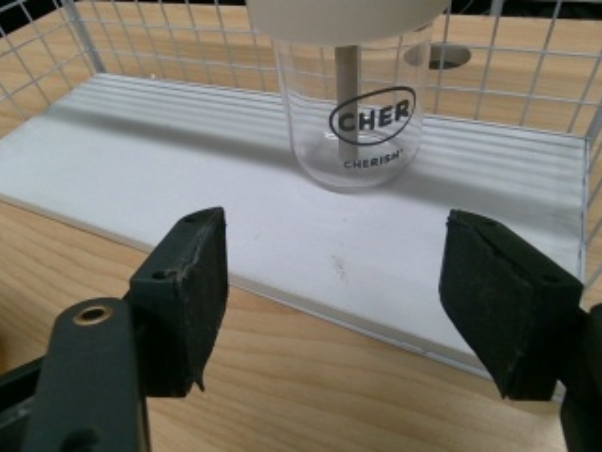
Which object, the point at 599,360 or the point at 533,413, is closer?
the point at 599,360

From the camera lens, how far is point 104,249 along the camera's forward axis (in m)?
0.241

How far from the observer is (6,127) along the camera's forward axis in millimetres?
360

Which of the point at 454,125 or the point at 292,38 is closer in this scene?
the point at 292,38

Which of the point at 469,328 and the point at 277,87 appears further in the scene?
the point at 277,87

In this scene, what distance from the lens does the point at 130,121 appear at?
302 mm

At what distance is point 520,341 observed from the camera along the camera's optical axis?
75mm

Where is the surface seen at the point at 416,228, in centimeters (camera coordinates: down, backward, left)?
(0.1, -19.6, -5.6)

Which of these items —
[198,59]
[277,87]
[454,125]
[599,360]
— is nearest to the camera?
[599,360]

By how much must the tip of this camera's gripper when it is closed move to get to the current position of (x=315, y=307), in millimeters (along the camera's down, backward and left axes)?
(28, -70, 3)

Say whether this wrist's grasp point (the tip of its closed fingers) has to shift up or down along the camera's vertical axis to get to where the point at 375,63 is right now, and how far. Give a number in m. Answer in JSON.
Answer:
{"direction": "up", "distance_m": 0.072}

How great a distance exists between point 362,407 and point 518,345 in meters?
0.100

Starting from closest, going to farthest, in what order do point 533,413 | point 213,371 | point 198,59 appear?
point 533,413 → point 213,371 → point 198,59

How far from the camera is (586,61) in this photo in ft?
1.011

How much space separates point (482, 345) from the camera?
87mm

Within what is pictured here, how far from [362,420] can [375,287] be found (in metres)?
0.054

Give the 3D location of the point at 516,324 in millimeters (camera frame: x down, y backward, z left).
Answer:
(19, -76, -40)

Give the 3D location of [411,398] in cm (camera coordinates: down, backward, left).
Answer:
(6.8, -16.1, -4.4)

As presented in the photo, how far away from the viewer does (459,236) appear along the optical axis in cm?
9.6

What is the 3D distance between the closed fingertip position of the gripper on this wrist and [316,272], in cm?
7.5

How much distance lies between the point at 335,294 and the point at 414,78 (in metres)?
0.099

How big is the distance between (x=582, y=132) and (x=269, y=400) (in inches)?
9.65

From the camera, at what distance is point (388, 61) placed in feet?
0.525

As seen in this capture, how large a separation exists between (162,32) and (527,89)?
0.379 meters

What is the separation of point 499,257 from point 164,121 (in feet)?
0.875

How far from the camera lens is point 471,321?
0.091 m

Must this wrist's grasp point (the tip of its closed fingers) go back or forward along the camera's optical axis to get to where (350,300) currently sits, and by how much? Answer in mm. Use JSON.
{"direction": "forward", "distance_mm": 63}
